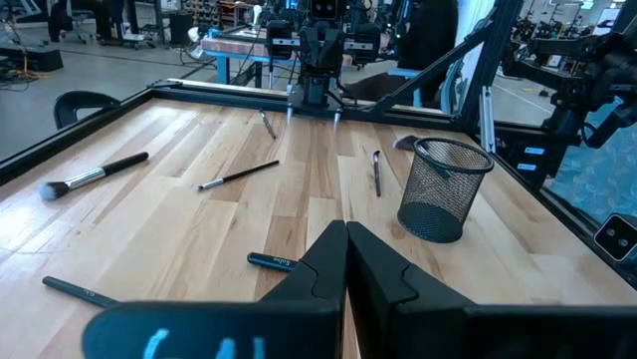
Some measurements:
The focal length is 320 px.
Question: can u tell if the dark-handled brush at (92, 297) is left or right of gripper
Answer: left

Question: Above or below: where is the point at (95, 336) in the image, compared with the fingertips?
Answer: below

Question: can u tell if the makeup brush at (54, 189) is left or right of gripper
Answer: left

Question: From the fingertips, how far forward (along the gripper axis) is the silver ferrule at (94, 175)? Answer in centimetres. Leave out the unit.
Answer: 28.5

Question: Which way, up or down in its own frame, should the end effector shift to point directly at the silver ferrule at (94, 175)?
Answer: down

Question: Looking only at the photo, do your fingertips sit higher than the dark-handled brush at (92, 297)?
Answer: yes

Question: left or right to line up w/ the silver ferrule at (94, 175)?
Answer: left

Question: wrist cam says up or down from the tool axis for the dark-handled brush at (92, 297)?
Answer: down

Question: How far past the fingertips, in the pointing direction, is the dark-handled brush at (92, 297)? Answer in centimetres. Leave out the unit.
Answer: 11.3

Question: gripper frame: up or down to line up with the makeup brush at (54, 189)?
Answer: down

